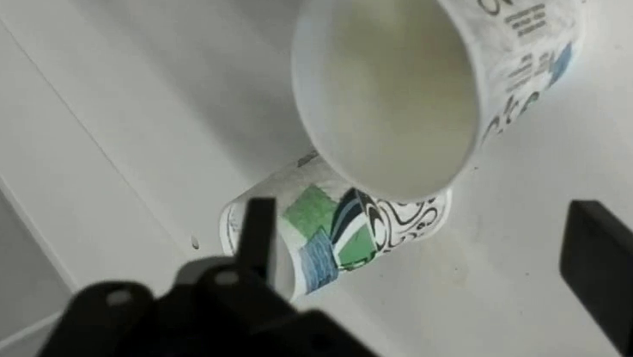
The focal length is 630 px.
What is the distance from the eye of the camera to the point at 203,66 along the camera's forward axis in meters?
0.486

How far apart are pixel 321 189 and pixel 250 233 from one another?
181 millimetres

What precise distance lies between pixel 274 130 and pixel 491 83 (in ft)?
0.867

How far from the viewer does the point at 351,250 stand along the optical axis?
0.326 meters

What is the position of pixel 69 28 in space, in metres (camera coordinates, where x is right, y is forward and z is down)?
(-0.247, 0.620, -0.149)

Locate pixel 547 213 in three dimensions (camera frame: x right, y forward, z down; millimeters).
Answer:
(119, 329, 18)

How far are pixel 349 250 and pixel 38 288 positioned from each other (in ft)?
1.188

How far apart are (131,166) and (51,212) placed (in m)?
0.087

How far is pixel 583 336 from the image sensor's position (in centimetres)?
34.2

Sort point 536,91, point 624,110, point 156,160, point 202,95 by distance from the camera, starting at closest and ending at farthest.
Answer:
point 536,91
point 624,110
point 202,95
point 156,160

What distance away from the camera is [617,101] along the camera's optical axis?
284mm

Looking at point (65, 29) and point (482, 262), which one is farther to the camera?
point (65, 29)

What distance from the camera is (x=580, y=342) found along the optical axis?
34.5cm

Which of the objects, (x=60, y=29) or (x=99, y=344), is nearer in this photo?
(x=99, y=344)

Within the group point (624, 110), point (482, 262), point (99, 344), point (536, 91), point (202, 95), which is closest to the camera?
point (99, 344)

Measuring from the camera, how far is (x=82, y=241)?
59.4 centimetres

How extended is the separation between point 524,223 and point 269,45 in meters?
0.202

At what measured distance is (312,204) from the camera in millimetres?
313

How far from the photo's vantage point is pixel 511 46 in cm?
22.2

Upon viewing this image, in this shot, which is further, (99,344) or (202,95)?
(202,95)

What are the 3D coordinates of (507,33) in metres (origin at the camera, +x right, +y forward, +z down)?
(0.066, 0.221, -0.050)

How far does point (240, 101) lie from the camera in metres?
0.472

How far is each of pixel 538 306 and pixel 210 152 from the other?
0.288 m
